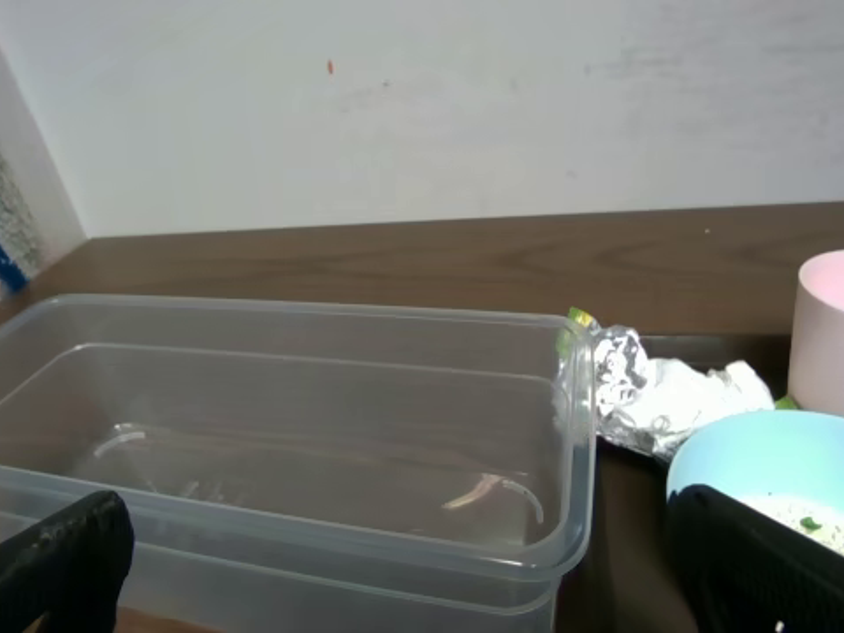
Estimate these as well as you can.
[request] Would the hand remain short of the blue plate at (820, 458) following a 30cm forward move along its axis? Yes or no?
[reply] No.
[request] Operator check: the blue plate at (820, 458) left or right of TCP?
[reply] I'd say right.
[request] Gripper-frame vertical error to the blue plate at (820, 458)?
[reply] Go 9.4cm down.
